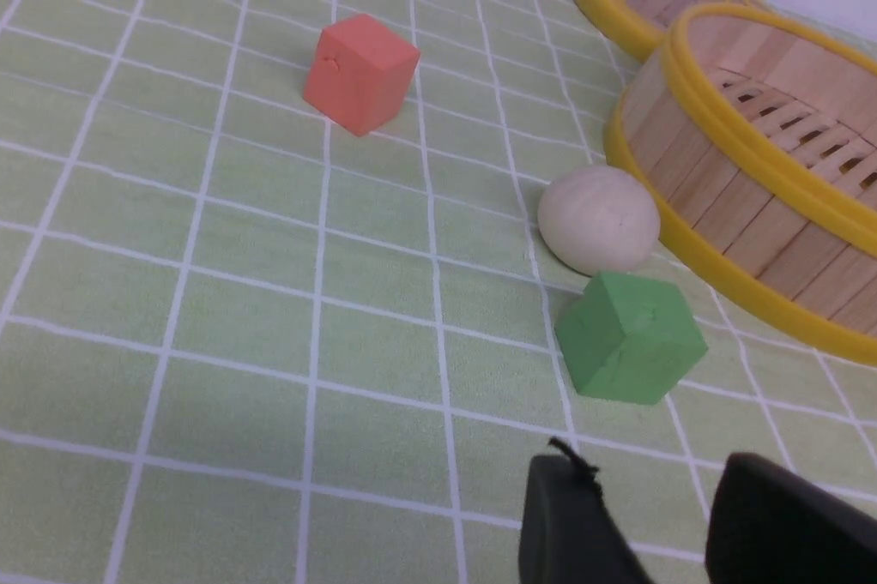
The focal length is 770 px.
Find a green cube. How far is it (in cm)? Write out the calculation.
Location: (632, 344)
Edges: (576, 389), (677, 288)
Size in pixels = sqrt((677 - 576)^2 + (389 - 288)^2) = 143 px
Real size ≈ 5.5 cm
Distance from the camera = focal length * real size / size in pixels = 770 * 5.5 / 143 = 29.6 cm
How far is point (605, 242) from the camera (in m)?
0.327
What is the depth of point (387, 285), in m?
0.299
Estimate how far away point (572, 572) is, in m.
0.086
